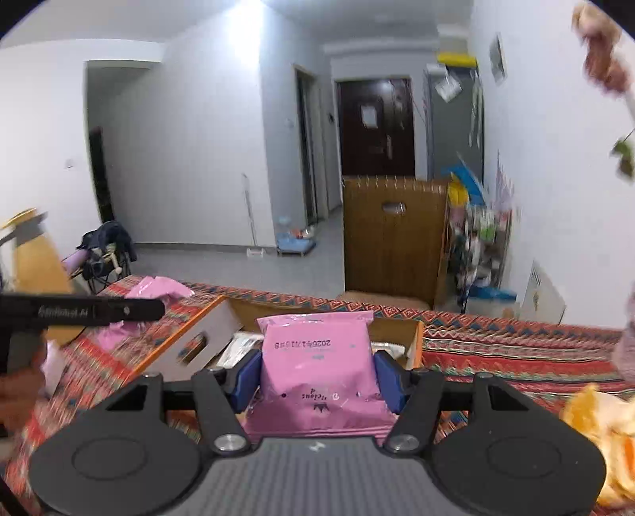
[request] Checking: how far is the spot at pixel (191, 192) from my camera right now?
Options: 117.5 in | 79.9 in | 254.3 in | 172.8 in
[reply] 117.5 in
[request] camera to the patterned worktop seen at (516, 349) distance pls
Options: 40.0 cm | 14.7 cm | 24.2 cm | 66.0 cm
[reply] 40.0 cm
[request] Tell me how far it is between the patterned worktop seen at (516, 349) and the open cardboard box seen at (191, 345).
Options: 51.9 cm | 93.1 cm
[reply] 51.9 cm
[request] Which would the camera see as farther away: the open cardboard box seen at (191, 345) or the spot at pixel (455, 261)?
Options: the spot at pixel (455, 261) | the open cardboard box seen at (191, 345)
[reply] the spot at pixel (455, 261)
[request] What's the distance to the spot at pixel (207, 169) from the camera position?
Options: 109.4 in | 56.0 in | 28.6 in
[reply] 109.4 in
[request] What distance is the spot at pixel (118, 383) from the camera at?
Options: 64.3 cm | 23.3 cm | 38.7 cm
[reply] 38.7 cm
